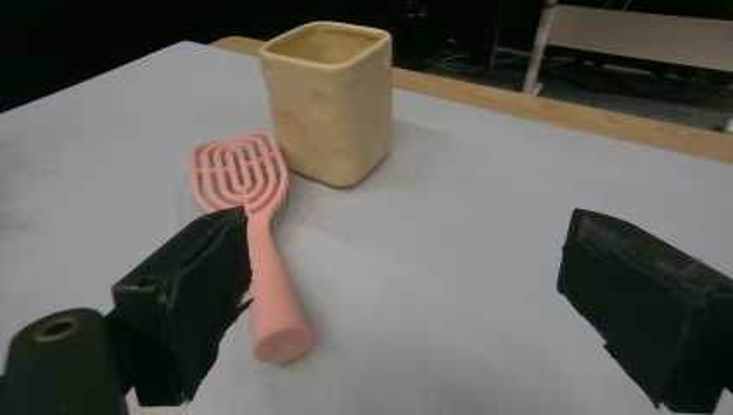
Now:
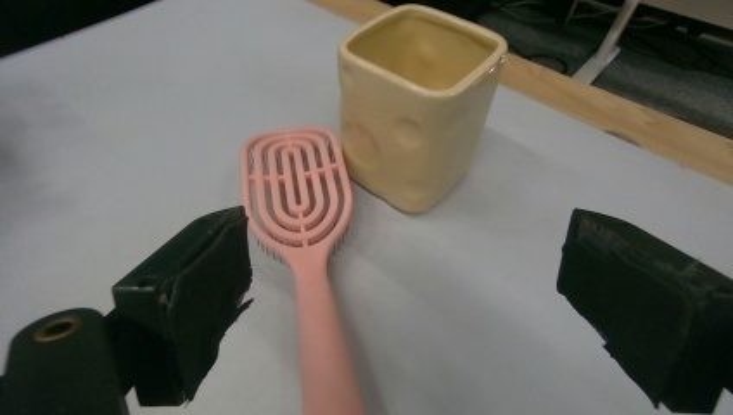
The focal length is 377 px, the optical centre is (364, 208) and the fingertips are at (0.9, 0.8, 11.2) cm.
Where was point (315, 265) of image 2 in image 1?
[259, 227]
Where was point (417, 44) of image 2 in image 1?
[328, 51]
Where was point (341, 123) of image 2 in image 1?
[274, 125]
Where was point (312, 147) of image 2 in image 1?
[252, 145]
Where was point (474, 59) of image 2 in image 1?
[365, 47]
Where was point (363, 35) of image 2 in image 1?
[280, 42]
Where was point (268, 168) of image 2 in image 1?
[215, 163]
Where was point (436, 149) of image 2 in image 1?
[347, 116]
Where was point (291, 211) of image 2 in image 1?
[235, 191]
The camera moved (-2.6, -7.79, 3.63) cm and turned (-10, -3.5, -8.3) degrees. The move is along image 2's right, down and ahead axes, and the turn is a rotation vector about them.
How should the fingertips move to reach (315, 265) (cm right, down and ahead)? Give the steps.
In image 1: (259, 227)
Lens distortion: small
Without the rotation = (259, 227) rotated by (10, 3.5, 8.3) degrees = (286, 148)
Shift in y = 148 - 265 = -117 px
Pixels from centre = 148 - 208 = -60 px
Depth = (focal length · move down - pixels from centre · move ahead) / shift = (377 · (-7.79) - (-60) · 3.63) / (-117) = (-2936.83 - (-217.8)) / (-117) = -2719.03 / (-117) = 23.2 cm
Right of the camera = (x - centre x) · depth / focal length = (315 - 364) · 23.2 / 377 = -3.0 cm
Down from the camera = (y - centre y) · depth / focal length = (265 - 208) · 23.2 / 377 = 3.5 cm
Offset = (right, down, depth) - fingertips = (-3.0, 3.5, 23.2) - (0.9, 0.8, 11.2) = (-3.9, 2.7, 12.0) cm
Between the fingers? no
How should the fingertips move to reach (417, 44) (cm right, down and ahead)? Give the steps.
In image 1: (328, 51)
Lens distortion: small
Without the rotation = (328, 51) rotated by (10, 3.5, 8.3) degrees = (379, -35)
Shift in y = -35 - 44 = -79 px
Pixels from centre = -35 - 208 = -243 px
Depth = (focal length · move down - pixels from centre · move ahead) / shift = (377 · (-7.79) - (-243) · 3.63) / (-79) = (-2936.83 - (-882.09)) / (-79) = -2054.74 / (-79) = 26.0 cm
Right of the camera = (x - centre x) · depth / focal length = (417 - 364) · 26.0 / 377 = 3.7 cm
Down from the camera = (y - centre y) · depth / focal length = (44 - 208) · 26.0 / 377 = -11.3 cm
Offset = (right, down, depth) - fingertips = (3.7, -11.3, 26.0) - (0.9, 0.8, 11.2) = (2.8, -12.1, 14.8) cm
Between the fingers? no
